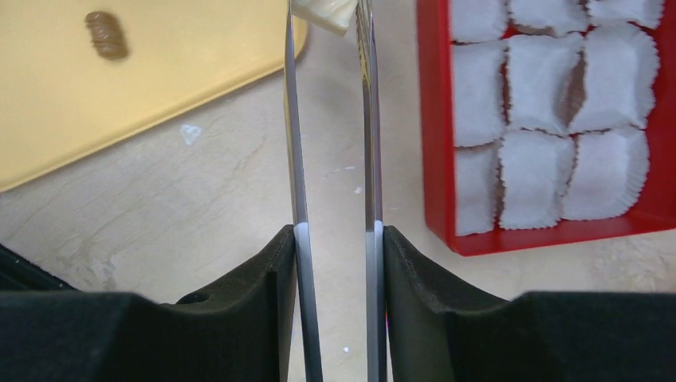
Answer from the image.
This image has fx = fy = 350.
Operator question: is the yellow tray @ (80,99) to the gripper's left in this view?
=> yes
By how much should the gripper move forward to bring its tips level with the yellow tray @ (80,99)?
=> 14.9 cm
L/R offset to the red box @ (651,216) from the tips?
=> right 27.3 cm
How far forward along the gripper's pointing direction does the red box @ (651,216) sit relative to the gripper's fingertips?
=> 9.3 cm
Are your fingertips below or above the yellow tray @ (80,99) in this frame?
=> below
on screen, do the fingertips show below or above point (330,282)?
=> above
